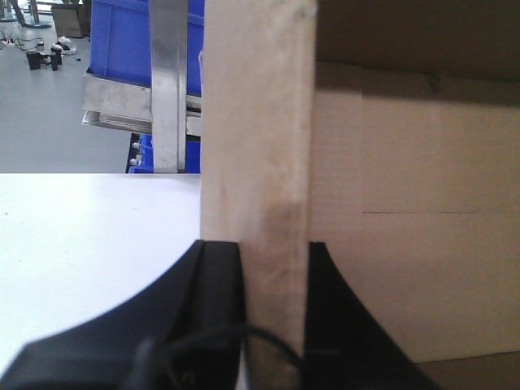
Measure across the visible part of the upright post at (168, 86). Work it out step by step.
Actual size ≈ 6.5 cm
Edge pixels: (151, 86), (186, 86)
Apparent size = 186 - 151 = 35 px
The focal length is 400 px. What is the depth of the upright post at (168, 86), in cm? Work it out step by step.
Depth = focal length · actual size / apparent size = 400 · 6.5 / 35 = 74.3 cm
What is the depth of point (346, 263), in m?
0.345
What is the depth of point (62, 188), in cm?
75.6
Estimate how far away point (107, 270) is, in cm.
59.6
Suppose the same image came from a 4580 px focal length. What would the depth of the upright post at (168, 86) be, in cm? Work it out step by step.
Depth = focal length · actual size / apparent size = 4580 · 6.5 / 35 = 850.6 cm
